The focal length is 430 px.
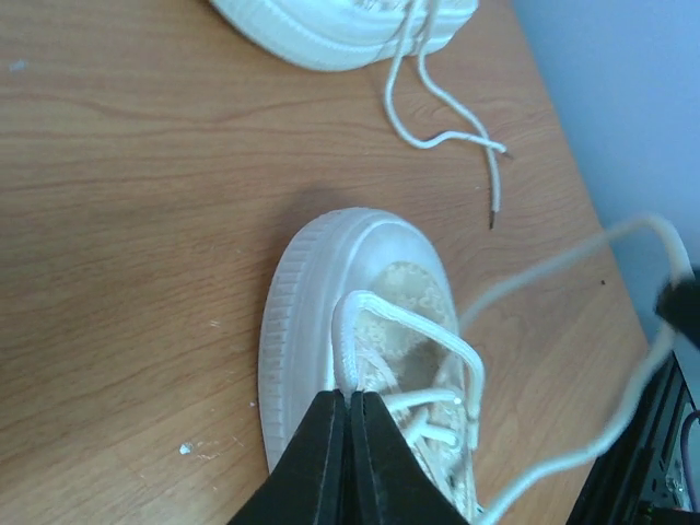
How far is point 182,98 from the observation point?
195mm

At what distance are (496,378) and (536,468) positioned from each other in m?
0.071

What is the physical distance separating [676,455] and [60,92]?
642mm

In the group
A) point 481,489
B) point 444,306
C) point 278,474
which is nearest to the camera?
point 278,474

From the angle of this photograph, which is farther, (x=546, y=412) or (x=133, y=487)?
(x=546, y=412)

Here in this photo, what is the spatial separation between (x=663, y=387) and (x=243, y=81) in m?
0.591

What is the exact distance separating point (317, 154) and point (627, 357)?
0.435m

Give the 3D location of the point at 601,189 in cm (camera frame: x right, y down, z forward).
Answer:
(35.6, -10.5, 59.2)

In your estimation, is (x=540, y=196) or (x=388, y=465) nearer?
(x=388, y=465)

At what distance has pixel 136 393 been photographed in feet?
0.494

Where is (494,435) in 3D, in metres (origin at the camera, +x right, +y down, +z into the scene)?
(0.098, 0.112, 0.279)

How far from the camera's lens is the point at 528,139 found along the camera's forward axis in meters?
0.456

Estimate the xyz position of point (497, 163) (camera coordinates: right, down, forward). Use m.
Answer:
(0.138, -0.093, 0.390)

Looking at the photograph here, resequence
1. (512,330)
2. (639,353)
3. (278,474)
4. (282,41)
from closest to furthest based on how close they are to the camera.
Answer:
(278,474) < (282,41) < (512,330) < (639,353)

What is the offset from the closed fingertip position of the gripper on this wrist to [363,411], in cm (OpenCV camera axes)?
(0.3, -0.6, -1.3)

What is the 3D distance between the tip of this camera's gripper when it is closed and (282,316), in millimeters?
84

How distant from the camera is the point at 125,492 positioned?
0.460 ft

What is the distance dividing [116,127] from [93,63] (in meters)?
0.028

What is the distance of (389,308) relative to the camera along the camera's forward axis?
16.6 cm

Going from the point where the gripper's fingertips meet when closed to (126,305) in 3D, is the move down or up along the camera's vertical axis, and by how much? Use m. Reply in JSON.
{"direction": "up", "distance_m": 0.019}

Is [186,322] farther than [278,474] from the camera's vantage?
Yes

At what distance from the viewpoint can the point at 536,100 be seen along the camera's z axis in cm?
50.8

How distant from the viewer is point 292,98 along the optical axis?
0.794ft

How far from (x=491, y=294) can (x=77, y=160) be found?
27.5 centimetres

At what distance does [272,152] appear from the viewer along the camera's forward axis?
222 mm

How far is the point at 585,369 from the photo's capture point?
1.299 feet

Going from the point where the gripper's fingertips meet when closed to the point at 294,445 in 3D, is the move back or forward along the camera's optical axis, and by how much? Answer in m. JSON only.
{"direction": "back", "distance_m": 0.026}
